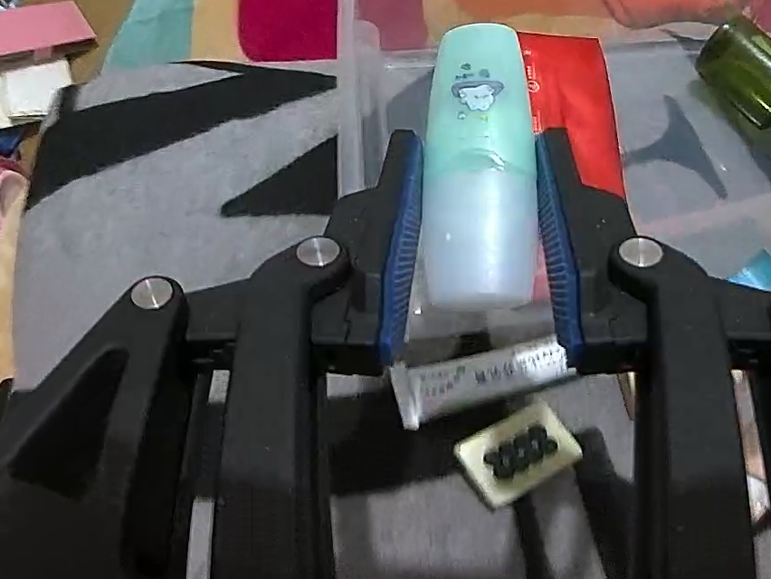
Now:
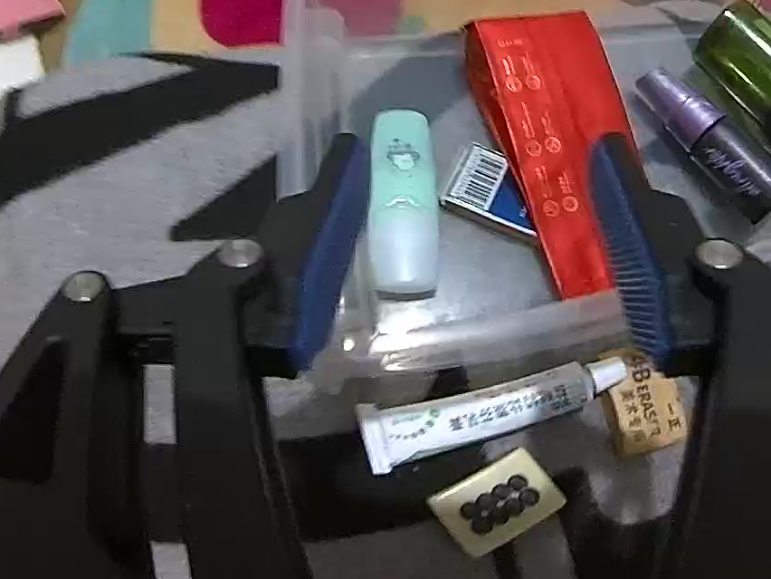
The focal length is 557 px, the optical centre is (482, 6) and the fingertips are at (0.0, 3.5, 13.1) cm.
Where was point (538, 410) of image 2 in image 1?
[556, 367]
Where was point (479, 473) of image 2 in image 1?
[501, 423]
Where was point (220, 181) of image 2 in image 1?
[268, 166]
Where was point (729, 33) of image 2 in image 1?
[729, 47]
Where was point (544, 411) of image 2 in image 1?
[561, 369]
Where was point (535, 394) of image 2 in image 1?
[553, 352]
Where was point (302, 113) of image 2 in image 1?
[357, 107]
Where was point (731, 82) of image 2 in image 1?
[732, 91]
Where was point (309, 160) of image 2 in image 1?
[364, 154]
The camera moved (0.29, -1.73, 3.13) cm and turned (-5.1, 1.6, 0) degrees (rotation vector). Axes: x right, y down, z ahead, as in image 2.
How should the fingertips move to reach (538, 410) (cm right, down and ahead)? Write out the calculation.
Same point in image 1: (556, 367)
Lens distortion: too large to triangulate
Depth by eye ≈ 13.6 cm
Right of the camera ≈ 1.7 cm
Down from the camera ≈ 12.2 cm
From the fingertips = (right, down, depth) − fingertips = (1.7, 12.2, 13.6) − (0.0, 3.5, 13.1) = (1.7, 8.7, 0.5) cm
If I closed now, would that point be between the fingertips? no
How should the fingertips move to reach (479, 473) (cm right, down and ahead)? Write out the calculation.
Same point in image 1: (501, 423)
Lens distortion: too large to triangulate
Depth by eye ≈ 11.9 cm
Right of the camera ≈ -0.1 cm
Down from the camera ≈ 13.5 cm
From the fingertips = (right, down, depth) − fingertips = (-0.1, 13.5, 11.9) − (0.0, 3.5, 13.1) = (-0.1, 10.0, -1.2) cm
If I closed now, would that point be between the fingertips? no
